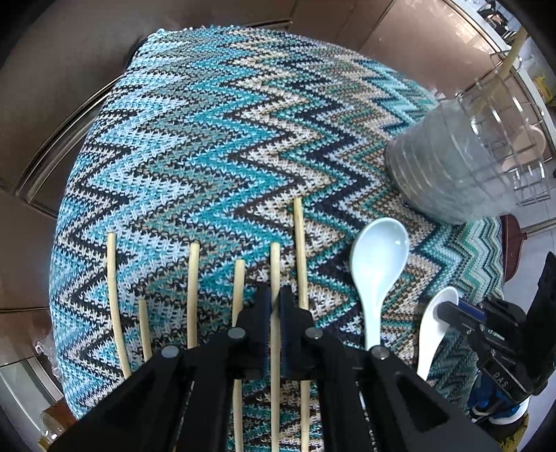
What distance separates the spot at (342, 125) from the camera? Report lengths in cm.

16.8 cm.

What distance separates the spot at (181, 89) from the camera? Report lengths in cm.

14.2 cm.

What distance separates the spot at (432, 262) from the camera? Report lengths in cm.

16.1 cm.

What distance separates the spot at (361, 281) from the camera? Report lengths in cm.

12.6 cm.

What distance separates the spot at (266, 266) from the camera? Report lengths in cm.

12.7 cm.

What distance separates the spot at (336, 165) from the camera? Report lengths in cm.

15.5 cm.

